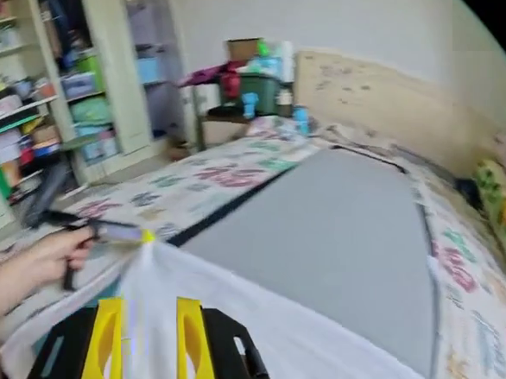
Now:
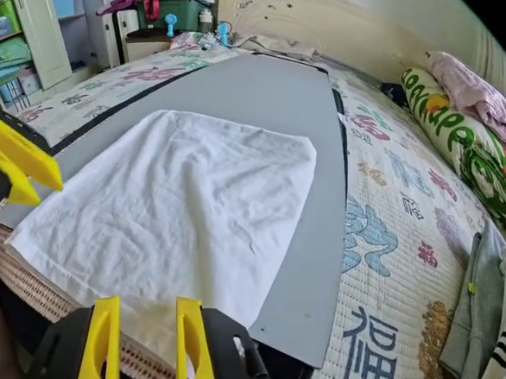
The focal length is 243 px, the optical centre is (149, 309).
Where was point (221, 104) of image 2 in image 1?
[313, 256]
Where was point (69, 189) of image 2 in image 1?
out of view
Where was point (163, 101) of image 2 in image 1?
[246, 238]
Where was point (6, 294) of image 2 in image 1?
out of view
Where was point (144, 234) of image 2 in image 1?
out of view
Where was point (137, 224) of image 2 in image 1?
out of view
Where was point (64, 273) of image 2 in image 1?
out of view
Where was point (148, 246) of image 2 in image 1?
out of view
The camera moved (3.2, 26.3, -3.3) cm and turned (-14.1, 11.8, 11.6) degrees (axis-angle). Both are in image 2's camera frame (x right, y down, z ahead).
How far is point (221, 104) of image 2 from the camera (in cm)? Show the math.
Same point in image 1: (313, 256)
Lens distortion: too large to triangulate
Estimated depth ≈ 52.1 cm
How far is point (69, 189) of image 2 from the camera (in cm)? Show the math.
Same point in image 1: out of view, so can't triangulate
Estimated depth ≈ 39.3 cm
